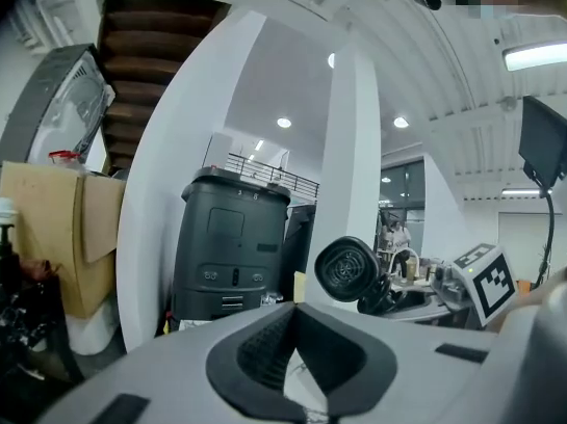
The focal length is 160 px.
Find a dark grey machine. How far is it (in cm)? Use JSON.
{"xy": [233, 245], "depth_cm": 70.0}
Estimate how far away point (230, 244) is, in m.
0.693
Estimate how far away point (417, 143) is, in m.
4.219
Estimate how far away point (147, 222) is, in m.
0.509
